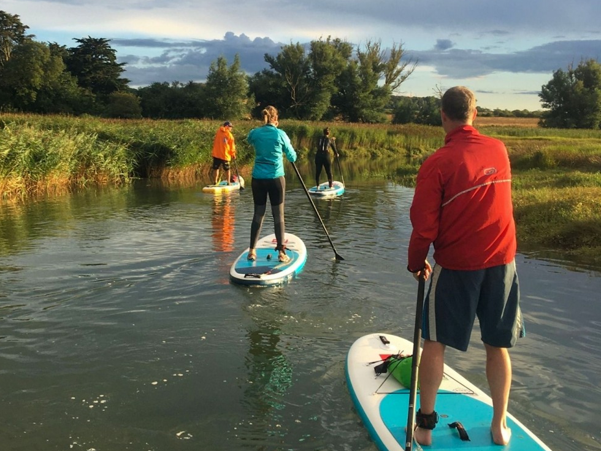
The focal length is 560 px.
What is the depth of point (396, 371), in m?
4.383
